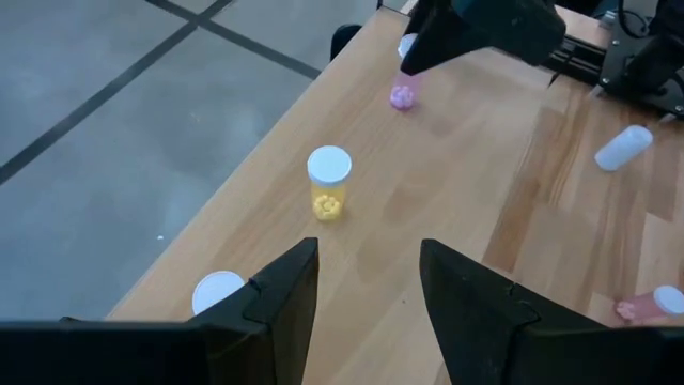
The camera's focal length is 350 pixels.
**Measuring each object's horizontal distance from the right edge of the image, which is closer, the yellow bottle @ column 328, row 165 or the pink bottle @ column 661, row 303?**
the pink bottle

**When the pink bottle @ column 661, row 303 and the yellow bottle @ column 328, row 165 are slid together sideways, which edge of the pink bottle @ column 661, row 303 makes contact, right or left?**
left

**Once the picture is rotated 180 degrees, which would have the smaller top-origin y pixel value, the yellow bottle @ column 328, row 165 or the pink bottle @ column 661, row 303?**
the pink bottle

